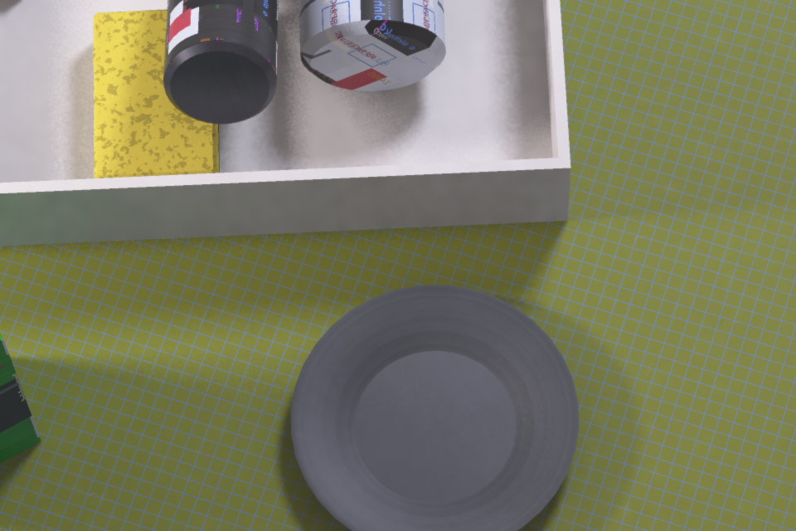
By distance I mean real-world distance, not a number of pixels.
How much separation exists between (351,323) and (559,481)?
15.7 centimetres

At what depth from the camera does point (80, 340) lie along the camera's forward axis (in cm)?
190.2

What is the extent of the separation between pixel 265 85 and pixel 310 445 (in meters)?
0.211

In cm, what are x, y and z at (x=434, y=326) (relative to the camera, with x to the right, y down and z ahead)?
(2.2, 3.6, 188.9)

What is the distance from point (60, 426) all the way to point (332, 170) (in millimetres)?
221

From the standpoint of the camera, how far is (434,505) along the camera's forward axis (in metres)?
1.850

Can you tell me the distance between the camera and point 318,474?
6.063 feet

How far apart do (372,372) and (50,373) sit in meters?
0.192

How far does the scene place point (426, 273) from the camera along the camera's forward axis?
75.35 inches

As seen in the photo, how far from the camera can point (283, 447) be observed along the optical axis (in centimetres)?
187.2

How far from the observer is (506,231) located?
1923 mm

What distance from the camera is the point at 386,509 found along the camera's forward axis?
1.844 meters

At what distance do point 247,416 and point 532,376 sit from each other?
0.558ft

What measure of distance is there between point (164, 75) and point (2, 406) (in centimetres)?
21.6

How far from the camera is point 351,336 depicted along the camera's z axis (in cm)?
188.3

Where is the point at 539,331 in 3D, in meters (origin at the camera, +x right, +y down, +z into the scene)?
(0.083, 0.039, 1.877)

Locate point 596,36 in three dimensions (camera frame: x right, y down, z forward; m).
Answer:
(0.123, -0.142, 1.974)

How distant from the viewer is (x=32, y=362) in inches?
74.70
